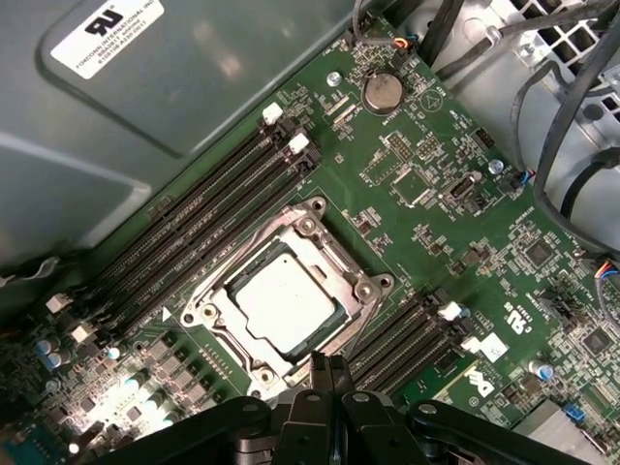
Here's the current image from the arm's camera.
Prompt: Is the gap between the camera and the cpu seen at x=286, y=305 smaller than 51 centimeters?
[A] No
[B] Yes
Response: B

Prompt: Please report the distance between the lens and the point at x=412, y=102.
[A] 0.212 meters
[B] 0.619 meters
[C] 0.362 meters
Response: A

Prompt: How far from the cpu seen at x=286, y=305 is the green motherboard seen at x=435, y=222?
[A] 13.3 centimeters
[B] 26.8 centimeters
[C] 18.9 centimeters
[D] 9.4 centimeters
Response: D

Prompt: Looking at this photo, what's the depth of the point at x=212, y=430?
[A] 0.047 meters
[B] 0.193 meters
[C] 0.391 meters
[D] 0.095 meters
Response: D

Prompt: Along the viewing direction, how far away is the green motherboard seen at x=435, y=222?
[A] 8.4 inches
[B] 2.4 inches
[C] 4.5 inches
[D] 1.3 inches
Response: A

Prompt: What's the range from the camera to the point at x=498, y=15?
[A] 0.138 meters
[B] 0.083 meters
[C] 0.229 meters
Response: C

